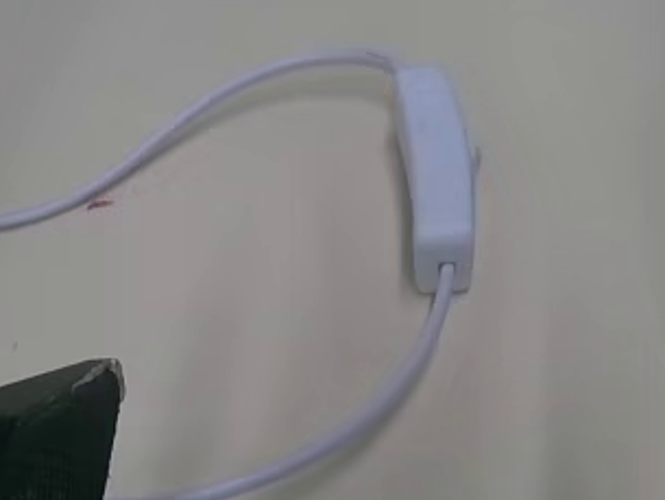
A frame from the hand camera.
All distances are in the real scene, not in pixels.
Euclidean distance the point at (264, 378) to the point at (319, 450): 2 cm
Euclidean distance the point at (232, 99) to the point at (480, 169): 8 cm
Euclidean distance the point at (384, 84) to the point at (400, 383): 10 cm
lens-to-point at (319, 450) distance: 18 cm
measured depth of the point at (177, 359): 20 cm
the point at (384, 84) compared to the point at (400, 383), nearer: The point at (400, 383)
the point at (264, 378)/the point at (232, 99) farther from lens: The point at (232, 99)
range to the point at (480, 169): 23 cm
